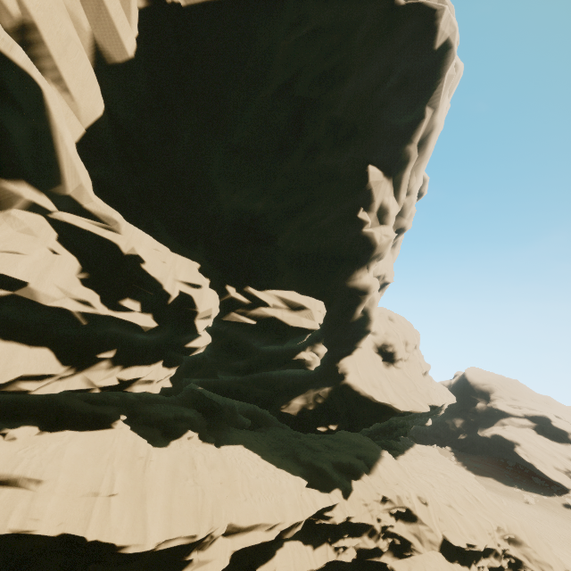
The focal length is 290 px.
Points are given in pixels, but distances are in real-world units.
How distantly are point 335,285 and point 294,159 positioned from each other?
922 centimetres

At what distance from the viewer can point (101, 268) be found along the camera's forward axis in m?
10.3

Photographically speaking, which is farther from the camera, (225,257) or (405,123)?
(405,123)

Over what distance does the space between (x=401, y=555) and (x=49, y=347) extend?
23189 millimetres

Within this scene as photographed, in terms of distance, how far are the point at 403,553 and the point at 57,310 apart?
2381cm

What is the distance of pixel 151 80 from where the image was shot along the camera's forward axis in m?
12.6

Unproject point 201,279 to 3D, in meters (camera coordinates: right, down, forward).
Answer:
(-3.86, -0.27, 13.08)

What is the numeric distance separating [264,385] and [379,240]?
574 inches

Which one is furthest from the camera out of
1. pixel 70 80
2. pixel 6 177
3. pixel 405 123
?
pixel 405 123

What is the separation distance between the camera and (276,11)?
47.7 ft

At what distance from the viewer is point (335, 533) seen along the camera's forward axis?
17.1 meters

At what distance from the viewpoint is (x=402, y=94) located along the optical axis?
716 inches

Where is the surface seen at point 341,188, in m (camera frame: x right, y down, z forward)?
(3.75, -6.52, 19.22)

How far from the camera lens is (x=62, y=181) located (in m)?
8.97

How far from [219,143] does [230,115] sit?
1.57 meters

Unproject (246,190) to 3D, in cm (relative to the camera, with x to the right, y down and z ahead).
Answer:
(-244, -597, 1794)

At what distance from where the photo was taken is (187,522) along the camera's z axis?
422 inches

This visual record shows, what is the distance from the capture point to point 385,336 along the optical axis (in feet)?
93.4

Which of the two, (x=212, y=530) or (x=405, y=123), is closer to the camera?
(x=212, y=530)

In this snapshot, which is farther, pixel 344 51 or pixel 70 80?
pixel 344 51

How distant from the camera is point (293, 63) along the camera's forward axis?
15828mm

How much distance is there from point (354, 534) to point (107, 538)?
1565 cm

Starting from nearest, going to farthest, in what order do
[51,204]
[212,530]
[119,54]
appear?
[51,204] < [119,54] < [212,530]
